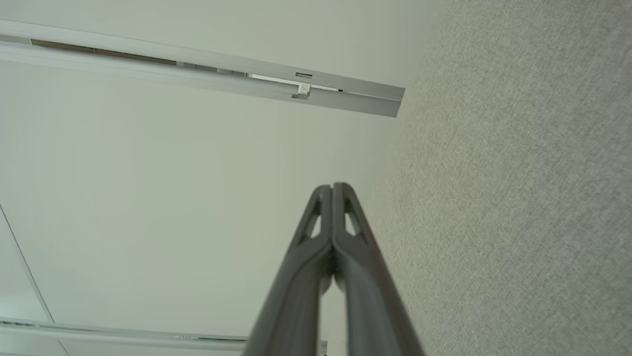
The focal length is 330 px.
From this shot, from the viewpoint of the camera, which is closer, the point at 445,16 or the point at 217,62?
the point at 445,16

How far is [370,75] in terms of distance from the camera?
2.334ft

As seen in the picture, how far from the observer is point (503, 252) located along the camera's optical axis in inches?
7.97

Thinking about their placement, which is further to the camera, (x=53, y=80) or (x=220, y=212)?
(x=220, y=212)

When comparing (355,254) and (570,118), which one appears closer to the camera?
(355,254)

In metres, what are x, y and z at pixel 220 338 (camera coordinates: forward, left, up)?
(1.321, 0.373, -0.625)

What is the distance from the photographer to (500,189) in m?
0.210

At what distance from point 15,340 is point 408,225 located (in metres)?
1.734

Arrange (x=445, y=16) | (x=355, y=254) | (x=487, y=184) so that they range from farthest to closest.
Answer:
(x=445, y=16) > (x=487, y=184) > (x=355, y=254)

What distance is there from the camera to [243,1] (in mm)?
623

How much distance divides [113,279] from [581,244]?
1283 mm

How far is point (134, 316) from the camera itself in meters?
1.234

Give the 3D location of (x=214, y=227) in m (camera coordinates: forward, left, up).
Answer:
(0.978, 0.293, -0.144)

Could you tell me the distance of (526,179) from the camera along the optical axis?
190 mm

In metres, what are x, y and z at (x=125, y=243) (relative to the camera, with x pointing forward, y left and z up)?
(1.015, 0.575, -0.199)

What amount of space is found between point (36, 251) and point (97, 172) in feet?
1.412

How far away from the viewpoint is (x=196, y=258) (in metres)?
1.054

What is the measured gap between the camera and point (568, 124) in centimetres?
16.6

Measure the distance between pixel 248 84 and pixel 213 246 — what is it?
53.2 cm

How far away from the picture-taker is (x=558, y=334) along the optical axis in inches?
6.39

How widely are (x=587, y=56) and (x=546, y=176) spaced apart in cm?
6.4

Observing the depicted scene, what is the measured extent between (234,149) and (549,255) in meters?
0.738

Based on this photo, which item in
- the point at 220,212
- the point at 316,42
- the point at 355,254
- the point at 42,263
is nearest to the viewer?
the point at 355,254
